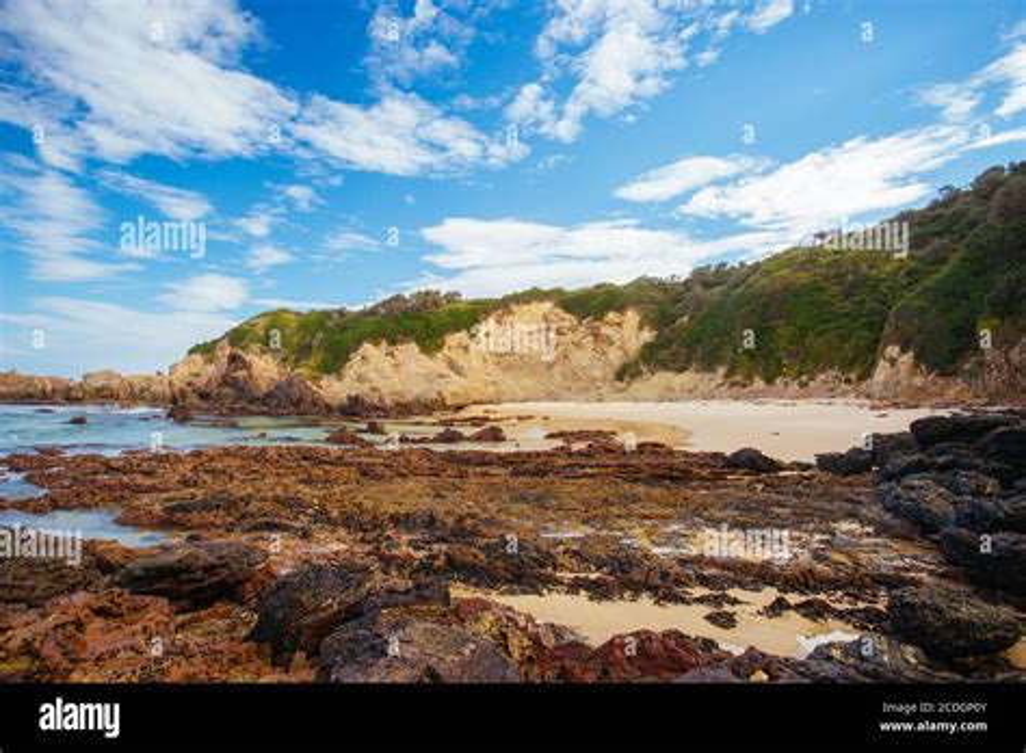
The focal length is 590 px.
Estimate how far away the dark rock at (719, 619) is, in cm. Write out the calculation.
Edges: (704, 617), (737, 621)
True size ≈ 35.1 cm
Apparent size = sqrt((737 - 704)^2 + (621 - 617)^2) = 33 px
Distance from the camera = focal length * true size / apparent size = 590 * 35.1 / 33 = 627.5 cm
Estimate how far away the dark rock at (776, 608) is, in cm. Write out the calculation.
Edges: (763, 615), (789, 600)
True size ≈ 32.5 cm
Apparent size = sqrt((789 - 763)^2 + (615 - 600)^2) = 30 px
Distance from the camera = focal length * true size / apparent size = 590 * 32.5 / 30 = 639.2 cm
